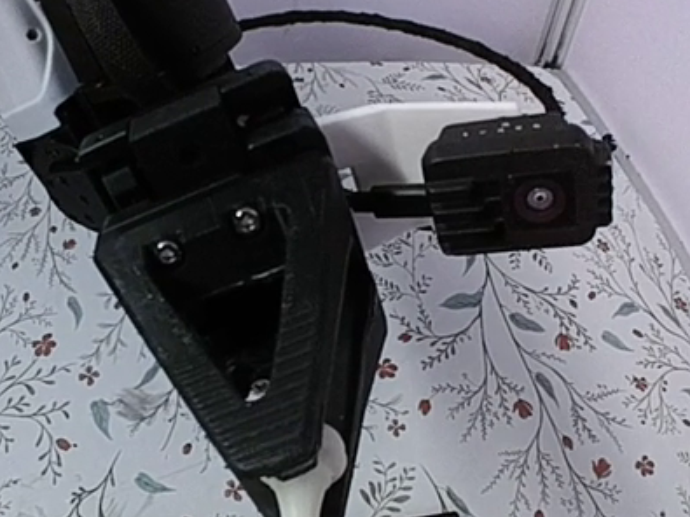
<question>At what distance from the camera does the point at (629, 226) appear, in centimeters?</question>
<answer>54.9</answer>
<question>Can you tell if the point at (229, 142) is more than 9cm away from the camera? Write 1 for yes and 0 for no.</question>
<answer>1</answer>
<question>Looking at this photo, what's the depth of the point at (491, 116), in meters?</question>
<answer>0.171</answer>
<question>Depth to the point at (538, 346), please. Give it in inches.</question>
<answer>17.5</answer>
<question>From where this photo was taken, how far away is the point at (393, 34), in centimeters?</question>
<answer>69.3</answer>
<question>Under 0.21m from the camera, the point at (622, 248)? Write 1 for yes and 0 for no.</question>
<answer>0</answer>
